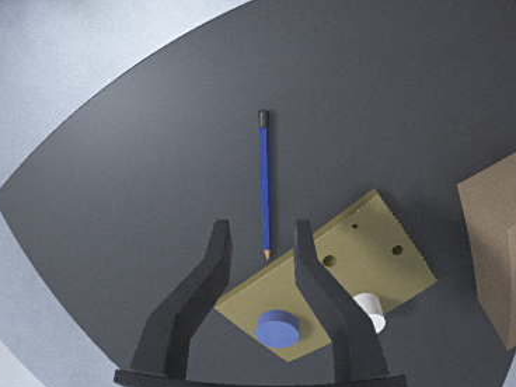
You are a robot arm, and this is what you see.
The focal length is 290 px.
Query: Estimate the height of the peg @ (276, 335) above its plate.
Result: 1.5 centimeters.
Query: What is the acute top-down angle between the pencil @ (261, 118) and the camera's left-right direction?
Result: 88 deg.
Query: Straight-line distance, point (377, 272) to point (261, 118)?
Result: 15.7 centimeters.
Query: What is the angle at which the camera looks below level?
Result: 67 deg.
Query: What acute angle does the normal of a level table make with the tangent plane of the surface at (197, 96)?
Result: 90 deg.
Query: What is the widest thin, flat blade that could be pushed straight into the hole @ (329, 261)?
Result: 1.2 centimeters.
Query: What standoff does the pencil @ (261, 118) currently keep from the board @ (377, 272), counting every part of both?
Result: 0.5 centimeters.
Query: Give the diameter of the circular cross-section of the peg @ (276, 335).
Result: 4.1 centimeters.
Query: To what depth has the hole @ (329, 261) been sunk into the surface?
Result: 0.8 centimeters.
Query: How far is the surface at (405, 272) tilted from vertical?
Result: 90 deg.
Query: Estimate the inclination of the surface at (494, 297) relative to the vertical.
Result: 0 deg.
